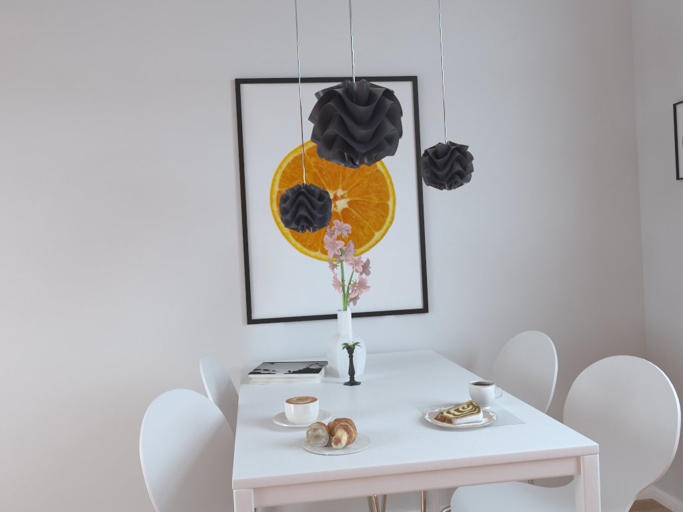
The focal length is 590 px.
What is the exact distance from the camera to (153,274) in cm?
250

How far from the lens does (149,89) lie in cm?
249

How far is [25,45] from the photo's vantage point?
2.43 meters

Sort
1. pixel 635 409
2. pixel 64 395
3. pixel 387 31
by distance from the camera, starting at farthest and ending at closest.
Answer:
pixel 387 31
pixel 64 395
pixel 635 409

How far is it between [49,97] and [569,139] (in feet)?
7.50

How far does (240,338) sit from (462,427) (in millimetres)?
1272

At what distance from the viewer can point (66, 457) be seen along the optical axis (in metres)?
2.46

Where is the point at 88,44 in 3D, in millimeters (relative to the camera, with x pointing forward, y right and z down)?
(2462, -981, -855)

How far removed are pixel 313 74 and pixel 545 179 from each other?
116cm

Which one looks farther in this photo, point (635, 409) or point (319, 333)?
point (319, 333)

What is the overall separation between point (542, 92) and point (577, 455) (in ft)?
6.08

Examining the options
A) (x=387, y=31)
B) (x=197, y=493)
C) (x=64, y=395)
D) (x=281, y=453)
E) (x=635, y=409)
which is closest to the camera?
(x=281, y=453)

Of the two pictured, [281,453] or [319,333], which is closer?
[281,453]

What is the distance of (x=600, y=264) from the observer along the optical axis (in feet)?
9.00

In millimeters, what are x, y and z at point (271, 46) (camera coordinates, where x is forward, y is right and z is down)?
(2555, -225, -878)

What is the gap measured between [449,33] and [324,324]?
4.64 ft

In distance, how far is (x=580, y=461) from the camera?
1358mm

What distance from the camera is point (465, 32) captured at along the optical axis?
266cm

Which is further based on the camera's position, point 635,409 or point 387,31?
point 387,31

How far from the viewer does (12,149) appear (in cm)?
243

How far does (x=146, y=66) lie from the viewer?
2.49 metres

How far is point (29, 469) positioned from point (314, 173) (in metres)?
1.71

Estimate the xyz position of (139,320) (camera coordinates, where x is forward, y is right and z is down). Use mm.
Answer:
(2490, -775, 299)
